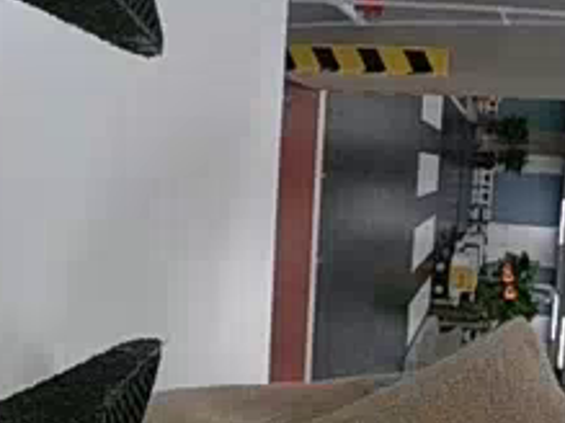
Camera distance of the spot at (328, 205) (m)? About 3.45 meters.
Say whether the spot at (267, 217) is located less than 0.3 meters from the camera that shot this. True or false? False.
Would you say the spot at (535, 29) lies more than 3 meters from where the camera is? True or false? False.
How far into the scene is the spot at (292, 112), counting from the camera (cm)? About 280 centimeters.
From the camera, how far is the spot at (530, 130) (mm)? About 10434 millimeters.
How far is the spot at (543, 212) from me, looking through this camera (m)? About 10.01 meters.
